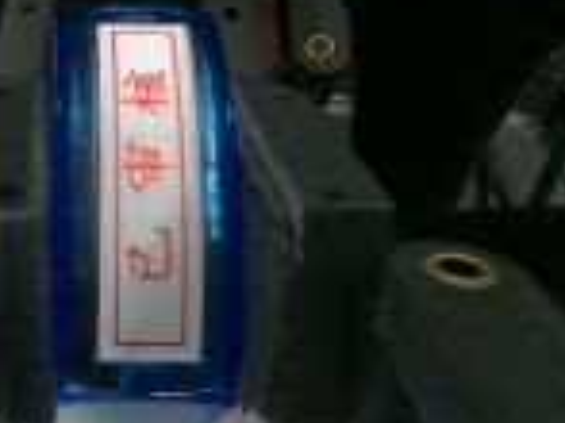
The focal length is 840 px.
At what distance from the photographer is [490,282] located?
0.084m

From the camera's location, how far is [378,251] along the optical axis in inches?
3.48

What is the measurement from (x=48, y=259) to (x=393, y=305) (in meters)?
0.034

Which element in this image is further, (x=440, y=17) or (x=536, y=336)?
(x=440, y=17)

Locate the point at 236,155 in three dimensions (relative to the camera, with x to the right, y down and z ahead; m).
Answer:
(-0.005, -0.006, 0.096)

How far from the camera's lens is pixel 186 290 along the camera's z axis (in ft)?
0.298

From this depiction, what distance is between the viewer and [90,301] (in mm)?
89

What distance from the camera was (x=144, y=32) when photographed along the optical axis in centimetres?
9.7

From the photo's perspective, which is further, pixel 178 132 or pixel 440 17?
pixel 440 17

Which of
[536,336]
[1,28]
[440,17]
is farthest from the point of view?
[440,17]

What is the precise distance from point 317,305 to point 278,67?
0.082 metres

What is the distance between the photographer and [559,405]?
68 millimetres

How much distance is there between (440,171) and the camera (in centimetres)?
46.3

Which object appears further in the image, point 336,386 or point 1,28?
point 1,28

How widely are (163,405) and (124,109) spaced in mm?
33

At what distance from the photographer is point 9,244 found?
0.078 m

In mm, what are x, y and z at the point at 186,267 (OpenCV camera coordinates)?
(-10, 6, 90)

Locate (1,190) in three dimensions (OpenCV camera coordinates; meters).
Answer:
(-0.028, -0.002, 0.081)

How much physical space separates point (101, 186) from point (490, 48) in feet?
1.093

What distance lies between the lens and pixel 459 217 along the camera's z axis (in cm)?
39.7

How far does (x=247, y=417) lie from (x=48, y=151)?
193 millimetres

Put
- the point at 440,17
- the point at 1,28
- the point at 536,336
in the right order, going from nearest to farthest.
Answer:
the point at 536,336 < the point at 1,28 < the point at 440,17

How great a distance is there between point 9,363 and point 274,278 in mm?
29
